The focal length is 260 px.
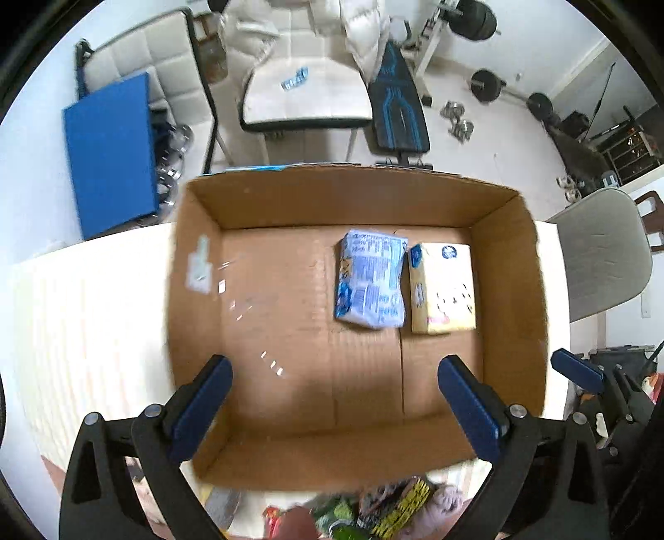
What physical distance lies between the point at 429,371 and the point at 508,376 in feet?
0.385

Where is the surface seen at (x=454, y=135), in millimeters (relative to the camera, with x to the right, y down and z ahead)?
(768, -936, 1293)

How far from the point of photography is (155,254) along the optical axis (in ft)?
1.088

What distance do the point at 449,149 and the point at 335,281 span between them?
4.643 ft

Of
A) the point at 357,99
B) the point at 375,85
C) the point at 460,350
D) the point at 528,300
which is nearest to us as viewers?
the point at 528,300

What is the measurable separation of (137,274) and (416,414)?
0.481 meters

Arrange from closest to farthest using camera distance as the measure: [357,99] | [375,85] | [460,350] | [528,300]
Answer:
[528,300]
[460,350]
[357,99]
[375,85]

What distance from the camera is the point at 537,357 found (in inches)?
8.62

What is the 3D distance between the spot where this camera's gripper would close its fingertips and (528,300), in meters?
0.259

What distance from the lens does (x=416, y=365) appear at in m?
0.330

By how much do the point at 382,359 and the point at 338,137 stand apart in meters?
1.111

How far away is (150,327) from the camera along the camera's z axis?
31.6 centimetres

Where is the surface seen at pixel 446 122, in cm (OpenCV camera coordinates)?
(74.2, -104.8, 130.8)

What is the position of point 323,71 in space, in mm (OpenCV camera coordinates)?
(-41, -864, 776)

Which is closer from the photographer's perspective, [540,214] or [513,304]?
[513,304]

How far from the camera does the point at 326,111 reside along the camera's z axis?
2.457 ft

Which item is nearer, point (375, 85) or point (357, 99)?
point (357, 99)

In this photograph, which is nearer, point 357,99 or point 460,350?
point 460,350

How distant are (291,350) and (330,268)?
0.118 m

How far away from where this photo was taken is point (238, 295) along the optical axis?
0.318 metres

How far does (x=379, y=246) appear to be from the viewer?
1.004ft

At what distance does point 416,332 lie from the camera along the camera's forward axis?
33.0cm

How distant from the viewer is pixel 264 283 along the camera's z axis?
1.065ft

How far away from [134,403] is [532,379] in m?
0.581

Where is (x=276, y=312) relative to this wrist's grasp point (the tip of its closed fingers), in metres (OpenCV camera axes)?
(-0.073, 0.003, 0.191)

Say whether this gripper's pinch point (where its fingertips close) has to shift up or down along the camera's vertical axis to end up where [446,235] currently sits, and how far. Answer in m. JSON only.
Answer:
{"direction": "up", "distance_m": 0.106}

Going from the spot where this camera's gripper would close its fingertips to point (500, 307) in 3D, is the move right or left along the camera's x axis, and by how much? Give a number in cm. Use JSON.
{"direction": "right", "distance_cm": 22.6}
